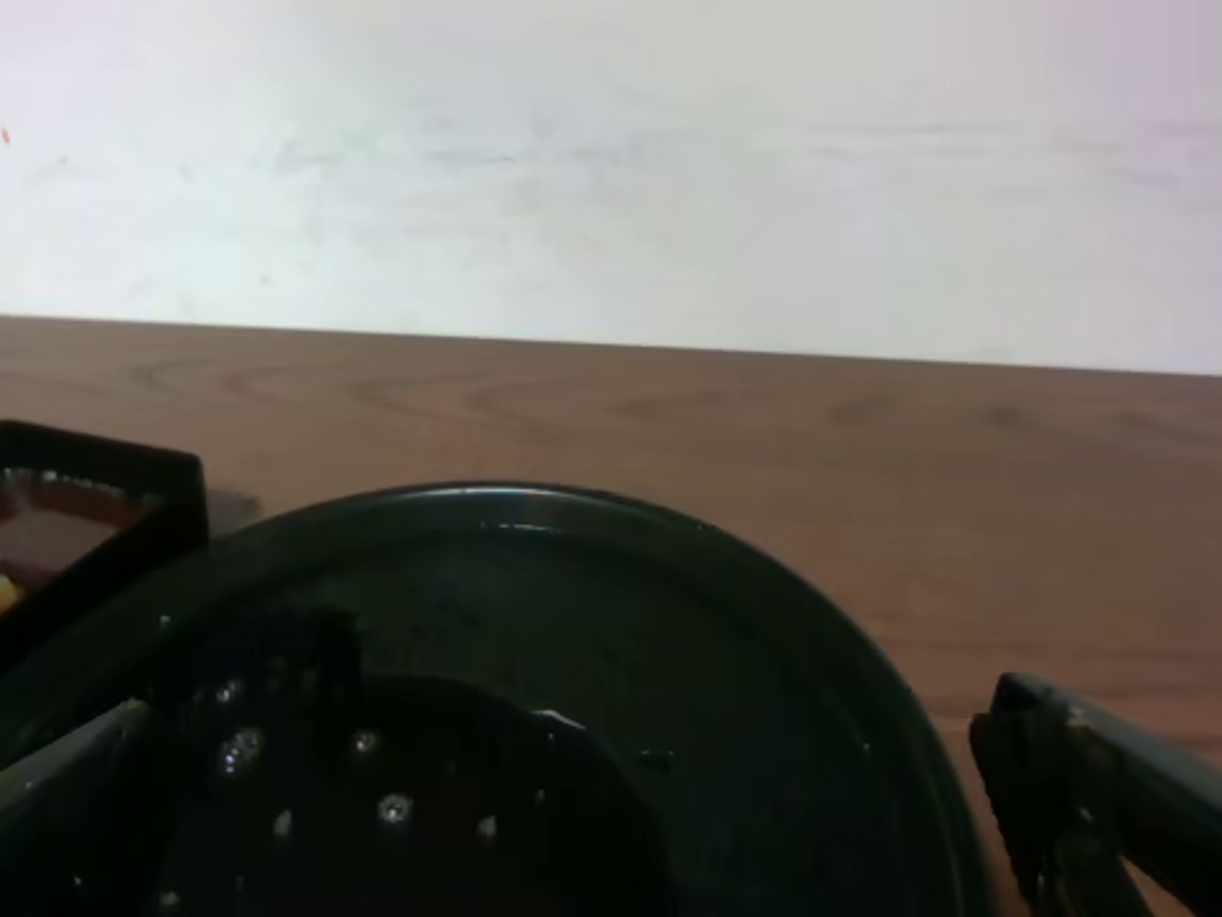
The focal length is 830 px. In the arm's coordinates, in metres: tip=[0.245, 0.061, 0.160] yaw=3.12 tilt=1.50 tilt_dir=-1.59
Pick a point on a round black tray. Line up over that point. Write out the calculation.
Round black tray: pixel (556, 602)
Where the gripper would land: below the image
Error right in the image ≈ -0.009 m
Error up in the image ≈ 0.227 m
Image right, in the arm's axes = (cos(yaw), sin(yaw)) = (cos(3.12), sin(3.12)) = (-1.000, 0.022)
Image up, in the arm's axes = (-sin(yaw), cos(yaw)) = (-0.022, -1.000)
Move = error right × image right + error up × image up = -0.009 × (-1.000, 0.022) + 0.227 × (-0.022, -1.000) = (0.004, -0.227) m
New position = tip + move = (0.245, 0.061) + (0.004, -0.227) = (0.249, -0.166) m
Distance to move = √(0.004² + (-0.227)²) = 0.227 m
Lined up before the move (within 0.02 m)? 0.227 ≥ 0.02, so no
